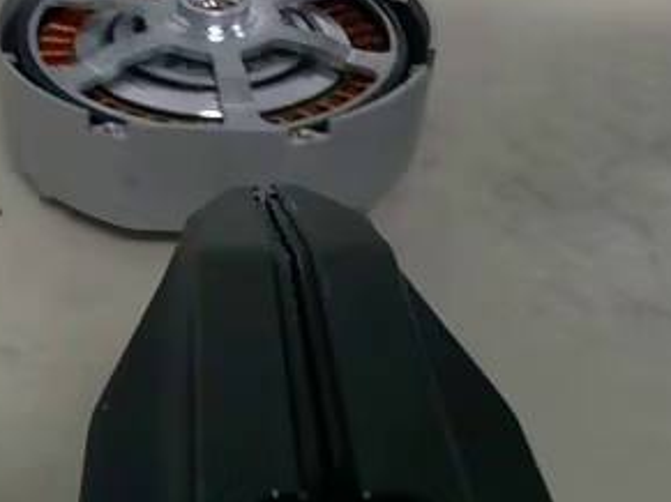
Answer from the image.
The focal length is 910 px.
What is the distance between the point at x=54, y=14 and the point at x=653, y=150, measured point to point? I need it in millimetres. 139mm
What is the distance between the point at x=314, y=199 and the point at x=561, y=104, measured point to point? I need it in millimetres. 151mm
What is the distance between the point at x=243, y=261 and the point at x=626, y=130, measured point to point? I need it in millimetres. 166mm
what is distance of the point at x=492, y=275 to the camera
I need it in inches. 7.0in
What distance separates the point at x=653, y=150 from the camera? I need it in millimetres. 218mm
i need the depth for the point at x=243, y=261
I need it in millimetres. 77mm
